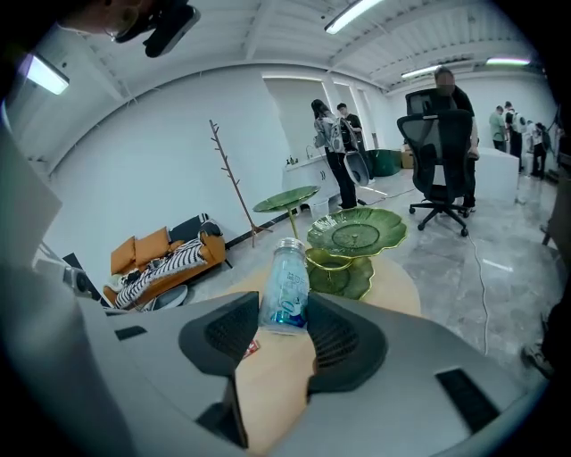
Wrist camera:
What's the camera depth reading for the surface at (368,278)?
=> About 1.0 ft.
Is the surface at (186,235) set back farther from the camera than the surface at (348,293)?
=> Yes.
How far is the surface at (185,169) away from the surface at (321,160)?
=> About 6.4 ft.
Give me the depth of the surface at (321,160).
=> About 6.0 ft.
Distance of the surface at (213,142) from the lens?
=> About 5.3 ft.
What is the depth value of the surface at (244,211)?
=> About 6.7 ft.
